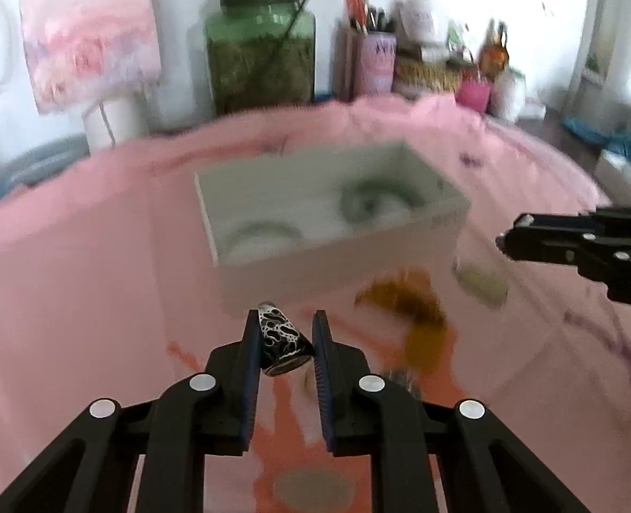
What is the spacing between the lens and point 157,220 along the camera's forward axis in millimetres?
251

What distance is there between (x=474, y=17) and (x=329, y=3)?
289 millimetres

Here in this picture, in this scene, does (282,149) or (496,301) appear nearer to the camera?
(496,301)

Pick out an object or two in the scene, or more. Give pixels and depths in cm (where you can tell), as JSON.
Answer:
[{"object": "black-and-silver patterned ring", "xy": [282, 340]}, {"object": "pink cloth", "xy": [73, 302], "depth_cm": 18.9}]

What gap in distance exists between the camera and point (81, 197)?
25.5 cm

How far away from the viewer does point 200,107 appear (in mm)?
376

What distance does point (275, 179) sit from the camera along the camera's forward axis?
255mm

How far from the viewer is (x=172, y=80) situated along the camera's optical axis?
0.335 metres

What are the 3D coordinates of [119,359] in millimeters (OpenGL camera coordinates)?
(-118, -65, -168)

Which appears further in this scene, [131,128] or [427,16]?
[427,16]

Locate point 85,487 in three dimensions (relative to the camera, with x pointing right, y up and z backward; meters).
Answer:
(-0.042, -0.045, -0.039)

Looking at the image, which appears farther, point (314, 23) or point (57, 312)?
point (314, 23)

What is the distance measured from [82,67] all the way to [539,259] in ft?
1.187

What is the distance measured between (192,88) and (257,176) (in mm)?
212

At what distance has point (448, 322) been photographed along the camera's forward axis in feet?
0.672

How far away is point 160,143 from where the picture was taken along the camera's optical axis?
27.3 cm

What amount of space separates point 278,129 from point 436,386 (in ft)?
0.889

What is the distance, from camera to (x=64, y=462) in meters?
0.045
